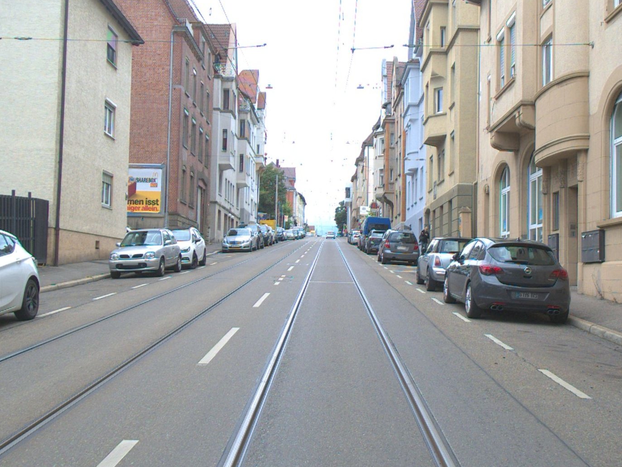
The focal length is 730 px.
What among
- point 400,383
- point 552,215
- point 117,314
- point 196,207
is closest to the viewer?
point 400,383

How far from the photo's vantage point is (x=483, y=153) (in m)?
28.9

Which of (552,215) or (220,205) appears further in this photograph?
(220,205)

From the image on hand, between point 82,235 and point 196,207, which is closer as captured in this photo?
point 82,235

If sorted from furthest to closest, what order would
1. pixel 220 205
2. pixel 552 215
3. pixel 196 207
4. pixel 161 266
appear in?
pixel 220 205 > pixel 196 207 > pixel 161 266 > pixel 552 215

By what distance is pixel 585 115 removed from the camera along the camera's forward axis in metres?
17.0

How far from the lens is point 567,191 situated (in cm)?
1845

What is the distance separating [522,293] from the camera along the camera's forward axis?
41.4 ft

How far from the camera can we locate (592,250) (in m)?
16.4

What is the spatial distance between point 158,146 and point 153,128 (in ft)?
3.53

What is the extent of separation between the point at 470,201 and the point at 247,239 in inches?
645

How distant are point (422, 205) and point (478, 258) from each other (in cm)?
3384

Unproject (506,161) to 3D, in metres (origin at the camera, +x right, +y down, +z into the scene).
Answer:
(6.80, -2.38, 25.16)

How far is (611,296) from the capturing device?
1543 centimetres

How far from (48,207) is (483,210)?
15982 millimetres

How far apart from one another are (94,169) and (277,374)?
21631 millimetres

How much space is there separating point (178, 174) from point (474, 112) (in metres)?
18.4

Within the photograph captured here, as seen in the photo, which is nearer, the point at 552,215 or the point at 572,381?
the point at 572,381

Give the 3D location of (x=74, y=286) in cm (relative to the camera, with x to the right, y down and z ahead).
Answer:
(-613, 131, 1921)

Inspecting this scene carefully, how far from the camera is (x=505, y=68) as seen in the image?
72.7 ft

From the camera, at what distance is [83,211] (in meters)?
26.8

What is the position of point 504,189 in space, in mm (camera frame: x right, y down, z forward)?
(7096, -1521, 26501)

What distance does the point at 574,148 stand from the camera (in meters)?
17.2
